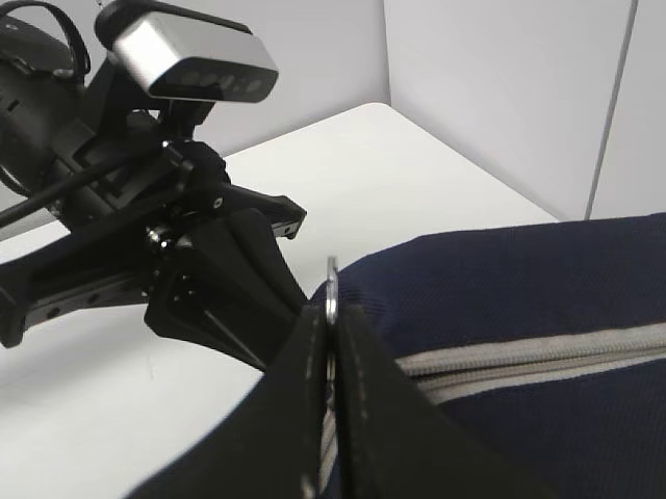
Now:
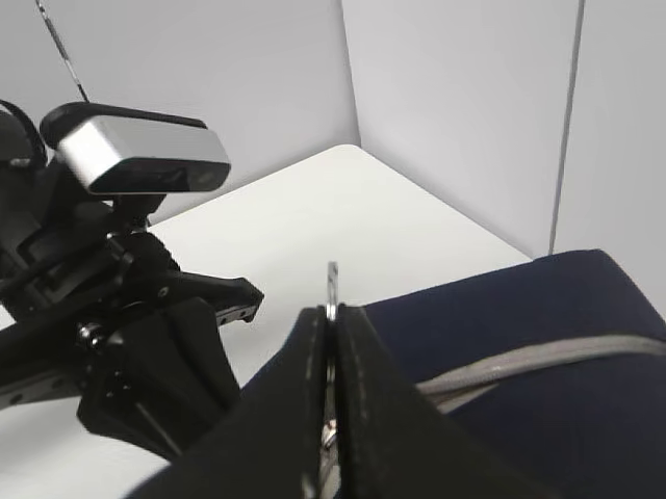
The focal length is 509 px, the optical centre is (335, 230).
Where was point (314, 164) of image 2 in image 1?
[341, 120]
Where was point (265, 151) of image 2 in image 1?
[293, 104]
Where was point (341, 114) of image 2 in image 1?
[371, 70]
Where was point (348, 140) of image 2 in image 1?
[378, 99]
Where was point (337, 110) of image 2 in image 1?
[367, 65]
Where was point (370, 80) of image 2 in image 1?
[404, 34]
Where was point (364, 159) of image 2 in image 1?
[392, 117]
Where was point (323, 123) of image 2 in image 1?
[352, 78]
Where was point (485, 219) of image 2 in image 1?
[514, 181]
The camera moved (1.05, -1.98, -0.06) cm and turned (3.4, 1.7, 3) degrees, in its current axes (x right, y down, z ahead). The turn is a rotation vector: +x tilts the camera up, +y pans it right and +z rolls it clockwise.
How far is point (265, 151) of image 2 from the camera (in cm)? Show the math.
In image 1: (293, 104)
Lens distortion: small
Corrected for the turn = (293, 104) rotated by (-3.4, -1.7, -3) degrees = (273, 138)
Shift in y = 138 - 151 = -13 px
Pixels from centre = 138 - 230 = -92 px
Depth = (focal length * move down - pixels from centre * move ahead) / shift = (509 * (-1.98) - (-92) * (-0.06)) / (-13) = (-1007.82 - 5.52) / (-13) = -1013.34 / (-13) = 77.9 cm
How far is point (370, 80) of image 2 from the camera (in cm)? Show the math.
In image 1: (404, 34)
Lens distortion: small
Corrected for the turn = (404, 34) rotated by (-3.4, -1.7, -3) degrees = (378, 66)
Shift in y = 66 - 80 = -14 px
Pixels from centre = 66 - 230 = -164 px
Depth = (focal length * move down - pixels from centre * move ahead) / shift = (509 * (-1.98) - (-164) * (-0.06)) / (-14) = (-1007.82 - 9.84) / (-14) = -1017.66 / (-14) = 72.7 cm
